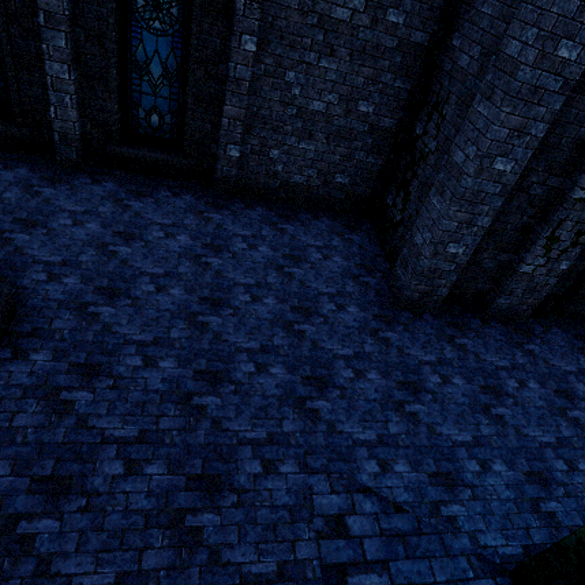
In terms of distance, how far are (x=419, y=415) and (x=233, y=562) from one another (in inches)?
128

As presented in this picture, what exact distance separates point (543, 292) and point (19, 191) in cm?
977

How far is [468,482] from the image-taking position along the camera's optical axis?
18.0ft

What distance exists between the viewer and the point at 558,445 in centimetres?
632

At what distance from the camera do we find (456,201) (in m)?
6.64

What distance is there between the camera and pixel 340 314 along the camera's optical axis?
24.6ft

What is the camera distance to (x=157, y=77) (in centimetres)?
860

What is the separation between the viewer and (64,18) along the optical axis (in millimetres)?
7473

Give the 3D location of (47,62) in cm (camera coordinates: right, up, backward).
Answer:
(-412, 386, -783)

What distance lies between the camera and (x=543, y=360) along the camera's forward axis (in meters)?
7.83

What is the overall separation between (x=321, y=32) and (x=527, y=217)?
15.9 ft

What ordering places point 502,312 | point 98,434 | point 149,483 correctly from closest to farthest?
point 149,483, point 98,434, point 502,312

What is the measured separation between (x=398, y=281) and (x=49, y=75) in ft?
23.3

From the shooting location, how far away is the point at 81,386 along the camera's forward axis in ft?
17.5

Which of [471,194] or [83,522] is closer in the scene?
[83,522]

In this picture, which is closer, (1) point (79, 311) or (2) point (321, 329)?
(1) point (79, 311)

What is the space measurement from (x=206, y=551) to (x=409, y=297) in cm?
532

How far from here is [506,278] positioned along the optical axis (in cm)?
798

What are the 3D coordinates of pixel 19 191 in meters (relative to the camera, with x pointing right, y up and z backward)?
(-4.78, 1.75, -8.06)

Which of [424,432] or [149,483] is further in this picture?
[424,432]

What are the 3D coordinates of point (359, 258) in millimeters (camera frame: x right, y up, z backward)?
(1409, 680, -9032)

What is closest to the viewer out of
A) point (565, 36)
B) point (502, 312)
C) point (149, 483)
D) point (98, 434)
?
point (149, 483)

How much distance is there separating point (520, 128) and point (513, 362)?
394 centimetres
